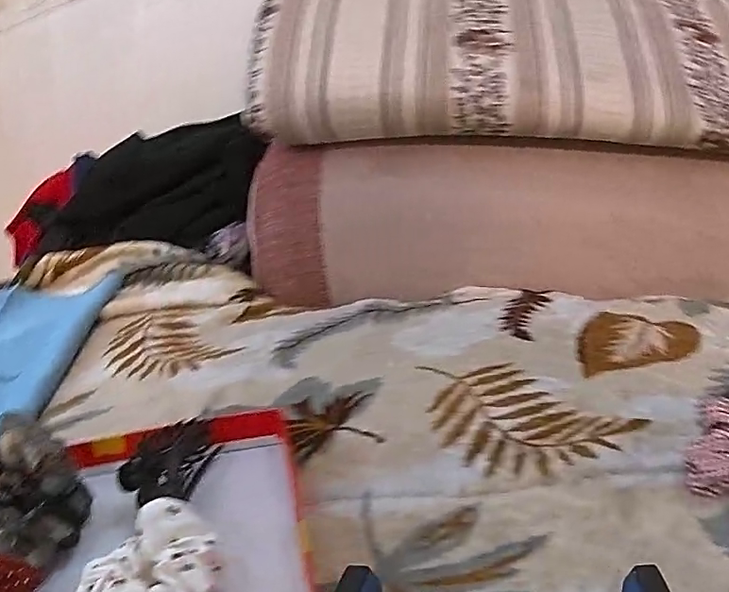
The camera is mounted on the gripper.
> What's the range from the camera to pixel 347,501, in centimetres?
Approximately 35.0 centimetres.
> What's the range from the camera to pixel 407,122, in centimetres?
Approximately 61.8 centimetres.
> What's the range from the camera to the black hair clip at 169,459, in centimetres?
Approximately 35.2 centimetres.
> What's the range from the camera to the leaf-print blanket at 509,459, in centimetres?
Approximately 37.5 centimetres.
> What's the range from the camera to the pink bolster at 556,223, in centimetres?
Approximately 64.7 centimetres.
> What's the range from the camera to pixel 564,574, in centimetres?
Approximately 27.7 centimetres.
